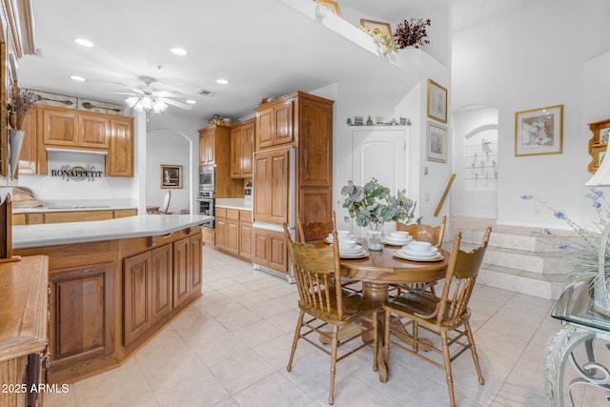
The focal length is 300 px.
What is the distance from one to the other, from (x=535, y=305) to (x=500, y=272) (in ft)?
2.04

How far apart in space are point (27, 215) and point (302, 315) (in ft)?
15.2

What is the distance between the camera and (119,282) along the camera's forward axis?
2035 millimetres

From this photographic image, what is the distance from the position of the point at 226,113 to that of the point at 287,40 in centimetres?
338

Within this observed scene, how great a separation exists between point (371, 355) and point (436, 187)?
295cm

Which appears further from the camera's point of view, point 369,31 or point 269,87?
point 269,87

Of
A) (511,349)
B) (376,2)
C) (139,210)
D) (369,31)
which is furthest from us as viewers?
(139,210)

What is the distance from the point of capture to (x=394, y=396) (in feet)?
5.76

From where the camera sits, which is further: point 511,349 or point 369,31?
point 369,31

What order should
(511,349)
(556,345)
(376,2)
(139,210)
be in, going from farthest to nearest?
(139,210) > (376,2) > (511,349) > (556,345)

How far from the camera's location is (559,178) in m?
4.82

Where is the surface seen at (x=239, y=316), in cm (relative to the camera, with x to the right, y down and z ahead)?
(-63, 109, 286)

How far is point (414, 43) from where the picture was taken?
383 centimetres

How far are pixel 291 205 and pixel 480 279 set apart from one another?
8.80 ft

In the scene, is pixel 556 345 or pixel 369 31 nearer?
pixel 556 345

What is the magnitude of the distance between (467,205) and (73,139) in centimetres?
811

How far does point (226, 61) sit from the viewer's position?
3512 millimetres

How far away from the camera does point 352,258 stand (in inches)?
77.4

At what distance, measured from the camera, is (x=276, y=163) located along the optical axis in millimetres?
4059

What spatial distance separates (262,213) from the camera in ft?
14.3

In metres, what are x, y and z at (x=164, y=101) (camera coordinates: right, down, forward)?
(-2.03, -1.47, 4.29)

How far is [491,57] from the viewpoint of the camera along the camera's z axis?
217 inches

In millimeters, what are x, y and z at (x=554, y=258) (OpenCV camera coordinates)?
(3081, 683, 3684)
